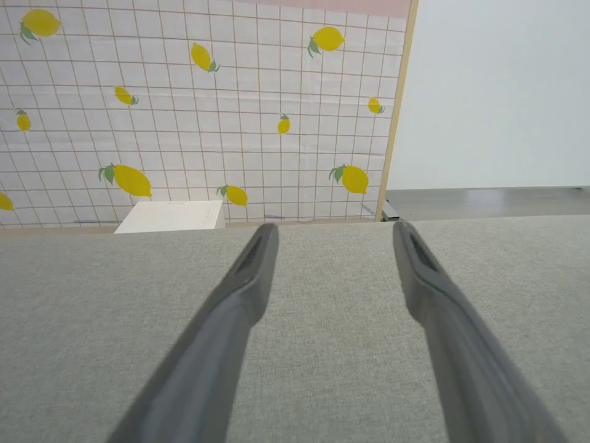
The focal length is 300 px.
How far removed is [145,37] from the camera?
0.654 meters

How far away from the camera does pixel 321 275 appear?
28.3cm

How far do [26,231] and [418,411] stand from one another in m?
1.063

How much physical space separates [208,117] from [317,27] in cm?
33.2

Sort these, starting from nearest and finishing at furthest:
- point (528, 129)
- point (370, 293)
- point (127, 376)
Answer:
1. point (127, 376)
2. point (370, 293)
3. point (528, 129)

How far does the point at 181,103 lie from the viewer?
731 mm

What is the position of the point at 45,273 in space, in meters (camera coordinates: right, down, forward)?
(-0.231, 0.048, 0.296)

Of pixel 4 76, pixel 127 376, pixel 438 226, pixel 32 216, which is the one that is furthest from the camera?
pixel 32 216

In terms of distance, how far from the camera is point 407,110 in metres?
0.946

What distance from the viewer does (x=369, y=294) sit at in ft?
0.855

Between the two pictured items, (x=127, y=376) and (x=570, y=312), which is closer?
(x=127, y=376)

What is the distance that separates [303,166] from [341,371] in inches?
27.16

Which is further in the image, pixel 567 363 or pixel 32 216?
pixel 32 216

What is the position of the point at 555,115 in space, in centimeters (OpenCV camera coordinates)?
(96.3, -39.1, 100.1)

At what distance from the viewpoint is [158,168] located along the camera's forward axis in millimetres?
813

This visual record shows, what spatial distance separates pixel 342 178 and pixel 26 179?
2.689ft

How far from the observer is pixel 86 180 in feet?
2.678

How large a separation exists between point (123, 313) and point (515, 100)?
1.251m

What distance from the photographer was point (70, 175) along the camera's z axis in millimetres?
804

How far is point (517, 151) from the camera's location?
1.068 m

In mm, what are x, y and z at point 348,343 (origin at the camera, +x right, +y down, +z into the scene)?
(39, 88, 218)

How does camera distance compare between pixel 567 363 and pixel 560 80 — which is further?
pixel 560 80

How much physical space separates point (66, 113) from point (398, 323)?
2.780 ft
